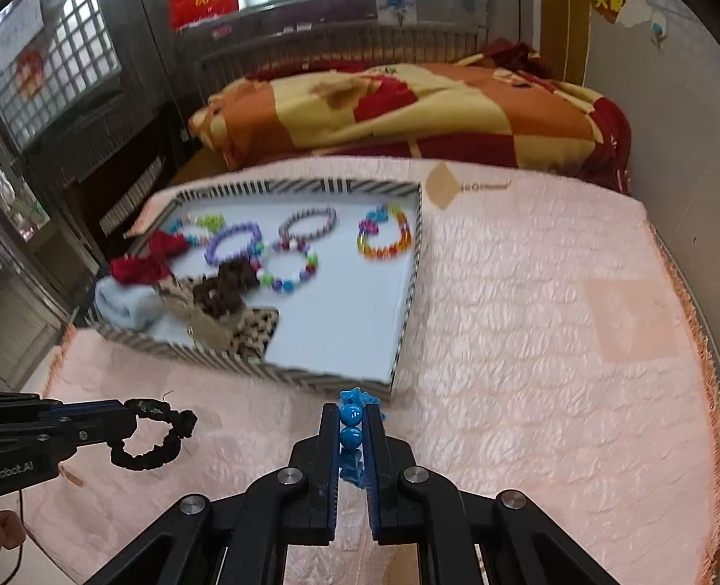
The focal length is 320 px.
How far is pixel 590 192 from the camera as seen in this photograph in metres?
0.33

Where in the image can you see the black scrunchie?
[157, 441]

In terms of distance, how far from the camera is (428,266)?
0.29m

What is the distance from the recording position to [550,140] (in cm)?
32.0

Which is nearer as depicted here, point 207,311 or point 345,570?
point 345,570

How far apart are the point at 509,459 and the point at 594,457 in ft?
0.25

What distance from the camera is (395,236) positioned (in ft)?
1.03

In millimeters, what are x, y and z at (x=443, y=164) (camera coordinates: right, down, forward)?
(105, -163, 364)

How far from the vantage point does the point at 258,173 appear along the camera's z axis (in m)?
0.39

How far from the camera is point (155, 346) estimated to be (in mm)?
230

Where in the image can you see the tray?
[406,297]

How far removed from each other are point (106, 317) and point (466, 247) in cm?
37.5

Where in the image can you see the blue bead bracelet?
(351, 433)

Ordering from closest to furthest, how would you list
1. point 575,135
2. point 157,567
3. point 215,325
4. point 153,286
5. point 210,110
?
point 157,567 → point 215,325 → point 153,286 → point 575,135 → point 210,110

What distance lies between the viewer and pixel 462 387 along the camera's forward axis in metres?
0.21

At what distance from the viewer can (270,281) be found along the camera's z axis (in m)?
0.27

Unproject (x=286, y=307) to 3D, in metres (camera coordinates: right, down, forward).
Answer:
(-0.064, 0.012, 0.269)

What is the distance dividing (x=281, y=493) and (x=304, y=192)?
33.8cm

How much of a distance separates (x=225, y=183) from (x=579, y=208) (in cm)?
47.7

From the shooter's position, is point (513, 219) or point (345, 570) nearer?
point (345, 570)
